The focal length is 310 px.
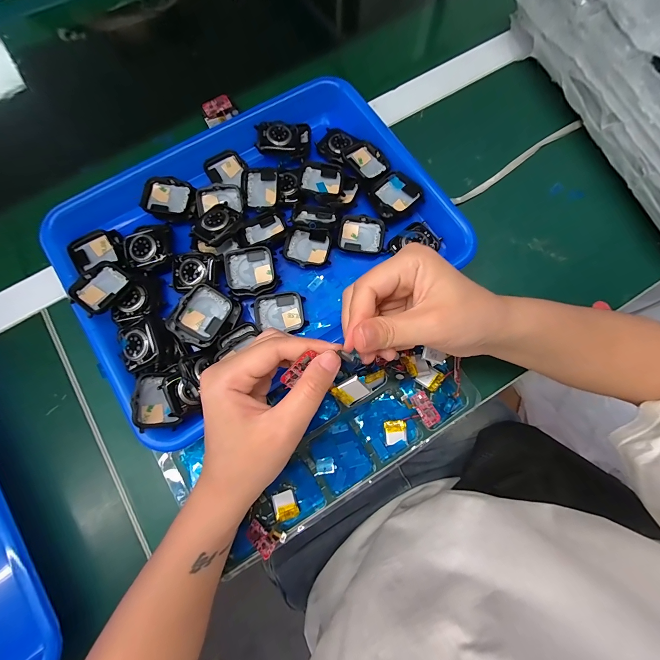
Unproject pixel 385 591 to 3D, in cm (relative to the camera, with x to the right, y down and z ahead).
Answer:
(4.2, 19.8, 23.9)

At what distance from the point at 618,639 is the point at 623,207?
1.178ft

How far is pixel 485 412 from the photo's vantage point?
45.0 centimetres

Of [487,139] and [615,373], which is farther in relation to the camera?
[487,139]

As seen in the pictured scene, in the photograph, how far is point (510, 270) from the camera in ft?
1.332

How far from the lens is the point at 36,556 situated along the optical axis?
0.268 meters

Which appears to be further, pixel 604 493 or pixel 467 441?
pixel 467 441

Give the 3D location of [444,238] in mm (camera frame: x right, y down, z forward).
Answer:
(108, -86, 296)

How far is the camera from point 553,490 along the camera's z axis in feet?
1.022

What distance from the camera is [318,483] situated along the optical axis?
26.8cm

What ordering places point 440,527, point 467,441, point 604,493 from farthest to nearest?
point 467,441
point 604,493
point 440,527

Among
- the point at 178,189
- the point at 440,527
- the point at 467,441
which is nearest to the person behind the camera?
the point at 440,527

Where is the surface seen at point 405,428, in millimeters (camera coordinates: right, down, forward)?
(67, 87, 276)

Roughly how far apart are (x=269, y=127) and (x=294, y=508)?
1.144ft

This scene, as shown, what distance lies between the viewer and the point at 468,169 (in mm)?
340

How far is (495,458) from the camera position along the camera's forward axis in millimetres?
357

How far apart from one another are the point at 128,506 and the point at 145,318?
0.535 feet

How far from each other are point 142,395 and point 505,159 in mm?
423

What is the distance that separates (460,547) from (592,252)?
13.04 inches

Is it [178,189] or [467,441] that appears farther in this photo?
[467,441]

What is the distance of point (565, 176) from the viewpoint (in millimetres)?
342

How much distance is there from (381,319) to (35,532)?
35.3 cm

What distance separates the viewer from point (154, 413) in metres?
0.250
